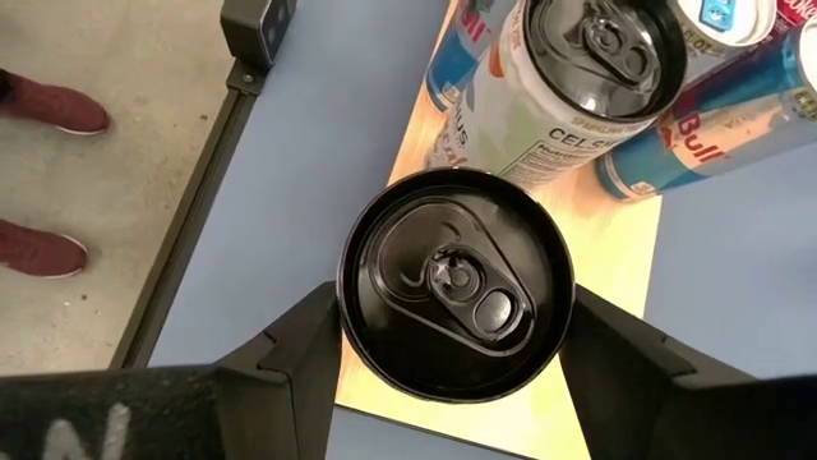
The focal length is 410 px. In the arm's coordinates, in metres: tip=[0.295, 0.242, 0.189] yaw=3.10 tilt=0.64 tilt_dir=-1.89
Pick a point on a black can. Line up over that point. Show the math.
Black can: at (455, 276)
Going straight down, the gripper lands at: (454, 300)
Gap right in the picture ≈ -0.004 m
Gap up in the picture ≈ 0.004 m
Picture right, in the arm's axes = (cos(yaw), sin(yaw)) = (cos(3.10), sin(3.10)) = (-0.999, 0.042)
Picture up, in the arm's axes = (-sin(yaw), cos(yaw)) = (-0.042, -0.999)
Move = gap right × picture right + gap up × picture up = -0.004 × (-0.999, 0.042) + 0.004 × (-0.042, -0.999) = (0.004, -0.004) m
Goal = tip + move = (0.295, 0.242) + (0.004, -0.004) = (0.299, 0.238) m
Distance to move = √(0.004² + (-0.004)²) = 0.006 m
Lined up already (within 0.02 m)? 0.006 < 0.02, so yes
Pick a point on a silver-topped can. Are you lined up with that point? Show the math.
Silver-topped can: at (577, 81)
Going straight down, the gripper lands at: (454, 300)
Gap right in the picture ≈ 0.034 m
Gap up in the picture ≈ 0.062 m
Picture right, in the arm's axes = (cos(yaw), sin(yaw)) = (cos(3.10), sin(3.10)) = (-0.999, 0.042)
Picture up, in the arm's axes = (-sin(yaw), cos(yaw)) = (-0.042, -0.999)
Move = gap right × picture right + gap up × picture up = 0.034 × (-0.999, 0.042) + 0.062 × (-0.042, -0.999) = (-0.037, -0.061) m
Goal = tip + move = (0.295, 0.242) + (-0.037, -0.061) = (0.258, 0.181) m
Distance to move = √((-0.037)² + (-0.061)²) = 0.071 m
Lined up (within 0.02 m)? 0.071 ≥ 0.02, so no
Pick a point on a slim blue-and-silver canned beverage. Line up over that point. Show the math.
Slim blue-and-silver canned beverage: at (742, 119)
Going straight down, the gripper lands at: (454, 300)
Gap right in the picture ≈ 0.155 m
Gap up in the picture ≈ 0.092 m
Picture right, in the arm's axes = (cos(yaw), sin(yaw)) = (cos(3.10), sin(3.10)) = (-0.999, 0.042)
Picture up, in the arm's axes = (-sin(yaw), cos(yaw)) = (-0.042, -0.999)
Move = gap right × picture right + gap up × picture up = 0.155 × (-0.999, 0.042) + 0.092 × (-0.042, -0.999) = (-0.159, -0.085) m
Goal = tip + move = (0.295, 0.242) + (-0.159, -0.085) = (0.136, 0.157) m
Distance to move = √((-0.159)² + (-0.085)²) = 0.180 m
Lined up already (within 0.02 m)? 0.180 ≥ 0.02, so no
